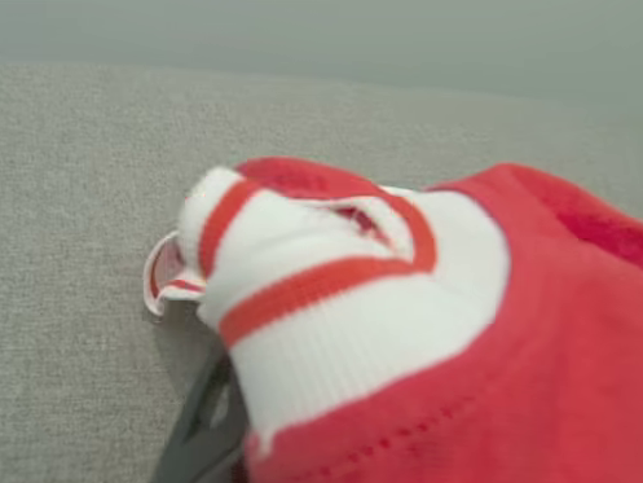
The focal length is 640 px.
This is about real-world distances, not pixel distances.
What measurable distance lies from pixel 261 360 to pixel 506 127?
35.5 centimetres

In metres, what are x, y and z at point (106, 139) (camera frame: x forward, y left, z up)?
(0.271, 0.093, 0.045)

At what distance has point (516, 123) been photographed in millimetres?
409

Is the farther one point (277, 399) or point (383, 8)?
point (383, 8)

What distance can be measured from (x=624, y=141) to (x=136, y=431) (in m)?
0.377

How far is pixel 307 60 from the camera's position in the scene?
26.66 inches

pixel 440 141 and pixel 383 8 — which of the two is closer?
pixel 440 141

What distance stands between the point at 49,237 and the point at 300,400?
17.0cm

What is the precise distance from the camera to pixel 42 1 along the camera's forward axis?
1.891 ft

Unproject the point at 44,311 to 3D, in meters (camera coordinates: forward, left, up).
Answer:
(0.185, 0.085, -0.021)

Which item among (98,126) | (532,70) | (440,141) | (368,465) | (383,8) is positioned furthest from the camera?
(532,70)

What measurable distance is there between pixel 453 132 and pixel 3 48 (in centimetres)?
45.1

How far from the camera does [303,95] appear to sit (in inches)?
14.54

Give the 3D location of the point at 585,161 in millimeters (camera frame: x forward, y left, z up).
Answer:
(387, -150, 45)

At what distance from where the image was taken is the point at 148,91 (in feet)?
1.071

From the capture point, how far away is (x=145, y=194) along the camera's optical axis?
244 mm

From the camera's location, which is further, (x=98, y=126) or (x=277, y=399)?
(x=98, y=126)

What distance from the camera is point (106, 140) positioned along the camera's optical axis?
0.271m

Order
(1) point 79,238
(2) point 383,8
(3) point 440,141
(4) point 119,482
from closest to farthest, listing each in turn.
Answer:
(4) point 119,482 → (1) point 79,238 → (3) point 440,141 → (2) point 383,8

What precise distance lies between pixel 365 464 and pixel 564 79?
777 millimetres

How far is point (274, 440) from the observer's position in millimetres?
69

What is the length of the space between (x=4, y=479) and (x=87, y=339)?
0.161 ft

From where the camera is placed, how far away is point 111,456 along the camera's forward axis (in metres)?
0.156
